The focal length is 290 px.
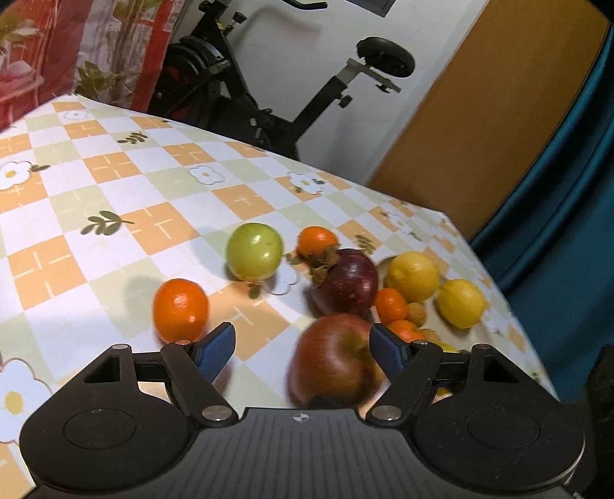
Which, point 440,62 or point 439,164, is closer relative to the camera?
point 439,164

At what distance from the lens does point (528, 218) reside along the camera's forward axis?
59.1cm

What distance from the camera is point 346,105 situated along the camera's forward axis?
0.90 m

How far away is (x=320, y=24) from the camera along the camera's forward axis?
965mm

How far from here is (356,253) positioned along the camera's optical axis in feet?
0.77

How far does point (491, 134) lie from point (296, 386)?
0.69 m

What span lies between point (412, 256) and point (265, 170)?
0.23m

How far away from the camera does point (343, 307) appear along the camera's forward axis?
0.718 ft

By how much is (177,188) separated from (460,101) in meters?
0.61

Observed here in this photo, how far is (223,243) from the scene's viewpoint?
0.25 metres

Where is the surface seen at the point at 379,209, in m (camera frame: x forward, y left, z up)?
(0.483, -0.125, 0.068)

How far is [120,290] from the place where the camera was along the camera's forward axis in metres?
0.17

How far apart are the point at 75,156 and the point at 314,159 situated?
1.16 m

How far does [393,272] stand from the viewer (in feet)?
0.95

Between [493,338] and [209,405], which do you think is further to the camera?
[493,338]

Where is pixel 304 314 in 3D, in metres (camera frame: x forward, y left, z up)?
(0.238, 0.002, -0.054)

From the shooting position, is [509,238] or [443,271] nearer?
[443,271]
